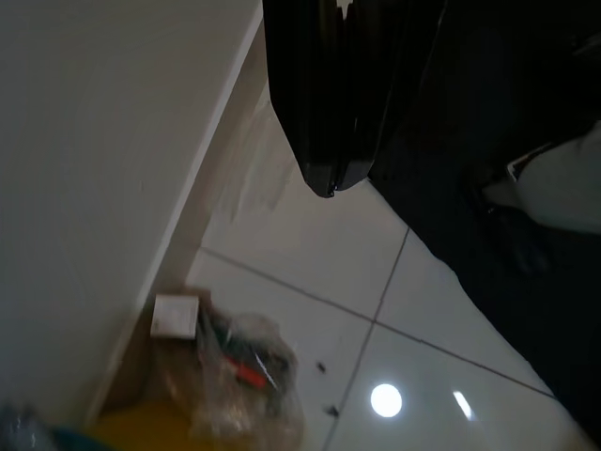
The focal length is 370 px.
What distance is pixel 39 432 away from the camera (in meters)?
0.380

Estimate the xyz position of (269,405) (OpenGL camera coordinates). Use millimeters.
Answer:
(-58, -306, -642)

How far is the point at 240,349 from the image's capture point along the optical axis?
661mm

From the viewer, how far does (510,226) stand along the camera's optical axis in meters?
0.599

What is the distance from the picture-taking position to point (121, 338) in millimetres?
641

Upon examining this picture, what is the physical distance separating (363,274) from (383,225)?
0.321 ft

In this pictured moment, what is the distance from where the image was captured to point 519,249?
59.1cm

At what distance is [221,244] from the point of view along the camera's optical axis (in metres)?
0.740

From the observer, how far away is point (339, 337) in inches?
26.12

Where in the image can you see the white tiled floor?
(310, 254)

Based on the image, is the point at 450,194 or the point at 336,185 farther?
the point at 450,194

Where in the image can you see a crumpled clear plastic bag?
(238, 377)

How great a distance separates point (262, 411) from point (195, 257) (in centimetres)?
31.9

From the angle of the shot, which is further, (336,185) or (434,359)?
(434,359)

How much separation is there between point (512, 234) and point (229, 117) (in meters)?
0.536

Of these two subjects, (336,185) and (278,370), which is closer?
(336,185)

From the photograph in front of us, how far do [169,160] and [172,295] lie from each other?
0.902 ft

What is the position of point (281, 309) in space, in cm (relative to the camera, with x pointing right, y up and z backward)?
(-3.9, -14.7, -69.4)

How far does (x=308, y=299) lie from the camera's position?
68.6 cm
